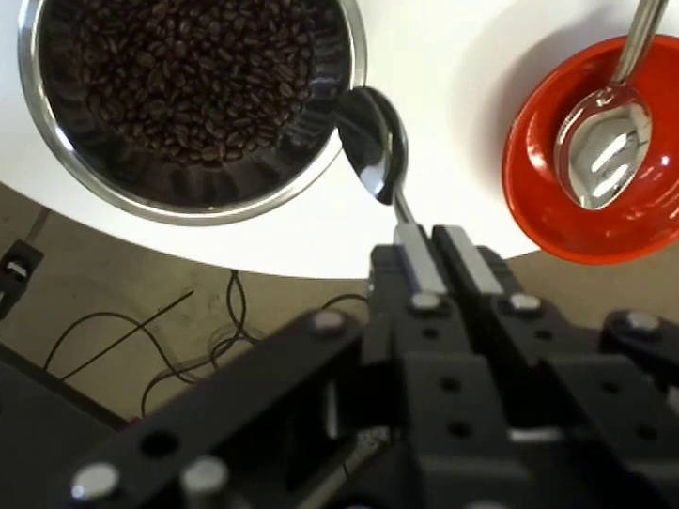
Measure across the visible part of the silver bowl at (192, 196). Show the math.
Actual size ~ 20.4 cm
Edge pixels: (19, 54), (364, 54)
Size in the image = 364 - 19 = 345 px
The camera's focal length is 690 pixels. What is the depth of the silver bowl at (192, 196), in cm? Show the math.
Depth = focal length * actual size / size in the image = 690 * 20.4 / 345 = 40.8 cm
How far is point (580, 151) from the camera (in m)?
0.50
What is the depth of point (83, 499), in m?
0.08
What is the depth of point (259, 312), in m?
1.59
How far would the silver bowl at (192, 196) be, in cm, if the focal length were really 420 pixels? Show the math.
Depth = focal length * actual size / size in the image = 420 * 20.4 / 345 = 24.8 cm
